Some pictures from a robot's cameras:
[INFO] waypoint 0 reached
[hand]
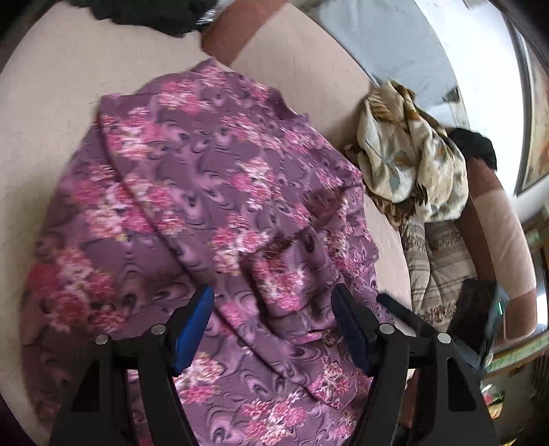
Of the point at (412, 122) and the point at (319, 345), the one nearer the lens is the point at (319, 345).
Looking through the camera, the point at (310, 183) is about 32.8 centimetres away.
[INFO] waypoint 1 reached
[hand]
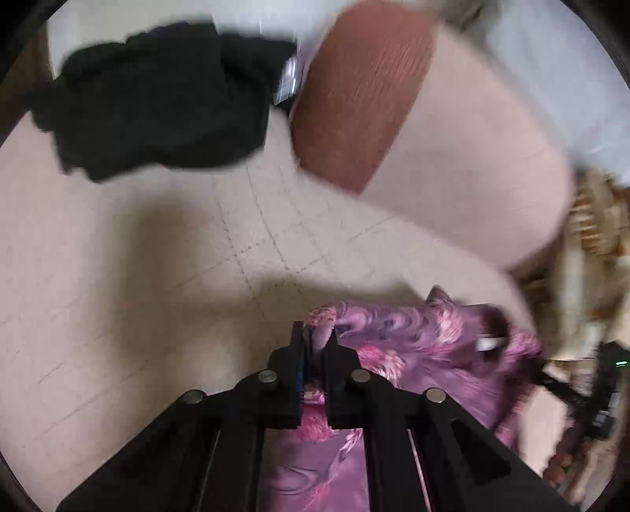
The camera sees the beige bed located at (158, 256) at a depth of 13.5 centimetres.
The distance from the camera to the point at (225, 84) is 12.4 centimetres.
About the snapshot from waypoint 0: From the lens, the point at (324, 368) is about 18.2 centimetres away.
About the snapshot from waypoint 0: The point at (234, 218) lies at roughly 20.5 centimetres from the camera.
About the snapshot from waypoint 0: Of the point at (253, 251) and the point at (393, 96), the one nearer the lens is the point at (253, 251).
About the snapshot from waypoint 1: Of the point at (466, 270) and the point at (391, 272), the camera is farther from the point at (466, 270).
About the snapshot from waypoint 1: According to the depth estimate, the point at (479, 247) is 25.5 centimetres from the camera.
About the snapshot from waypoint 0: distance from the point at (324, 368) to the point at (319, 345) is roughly 2.8 centimetres
